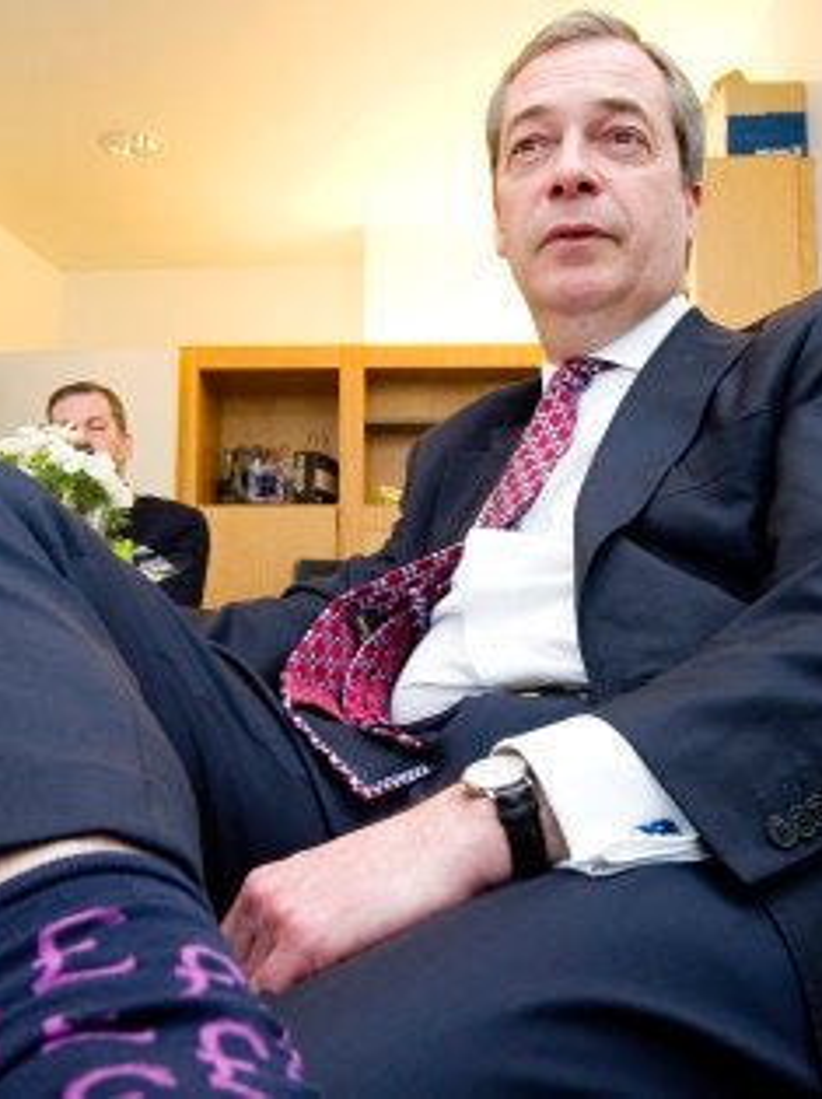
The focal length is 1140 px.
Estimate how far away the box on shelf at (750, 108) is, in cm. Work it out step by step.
Opposite edges: (704, 114), (809, 114)
True size ≈ 30.3 cm
Size in pixels = 809 − 704 = 105 px
Distance = focal length × true size / size in pixels = 1140 × 30.3 / 105 = 329.0 cm
